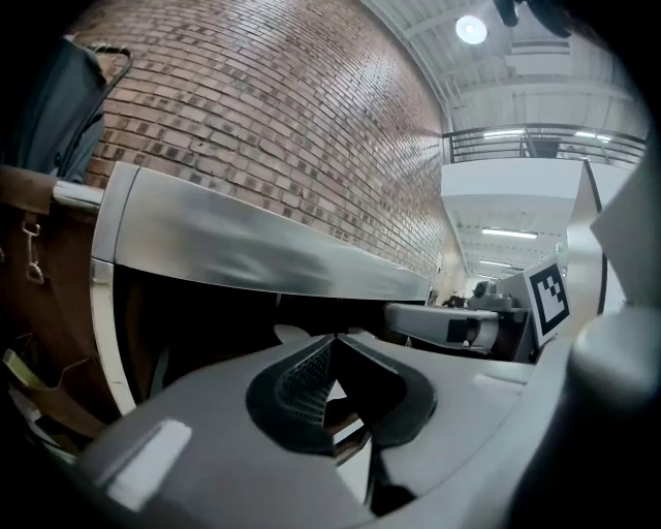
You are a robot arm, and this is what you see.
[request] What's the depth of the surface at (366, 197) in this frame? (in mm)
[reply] 1001
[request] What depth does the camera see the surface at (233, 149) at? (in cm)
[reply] 48.5
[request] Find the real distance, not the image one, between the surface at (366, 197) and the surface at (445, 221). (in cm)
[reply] 237.4
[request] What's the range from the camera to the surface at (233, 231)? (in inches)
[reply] 4.9
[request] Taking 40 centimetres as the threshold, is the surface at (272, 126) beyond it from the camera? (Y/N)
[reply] Y
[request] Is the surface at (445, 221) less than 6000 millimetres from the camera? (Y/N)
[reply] Y
